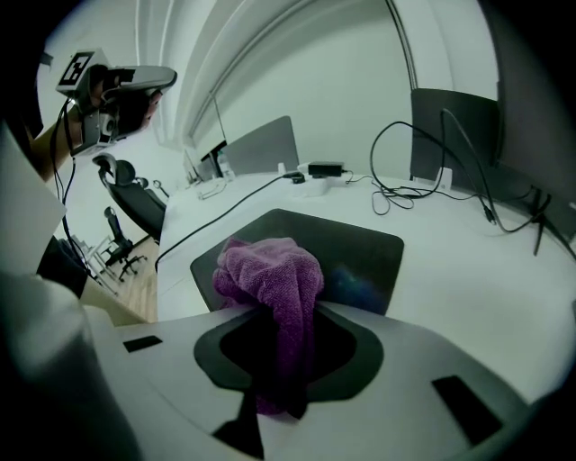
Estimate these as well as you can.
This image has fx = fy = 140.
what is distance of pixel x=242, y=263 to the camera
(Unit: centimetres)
roughly 10.8cm

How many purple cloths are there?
There is one purple cloth.

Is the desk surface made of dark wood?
No, the desk surface is white.

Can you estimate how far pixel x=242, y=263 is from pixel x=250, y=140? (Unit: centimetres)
roughly 80.1cm

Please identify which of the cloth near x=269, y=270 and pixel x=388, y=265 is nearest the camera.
the cloth near x=269, y=270

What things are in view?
A purple cloth, a dark mat, cables, a water bottle, office chairs and a white desk.

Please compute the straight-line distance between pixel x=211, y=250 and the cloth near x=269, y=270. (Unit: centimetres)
roughly 17.3cm

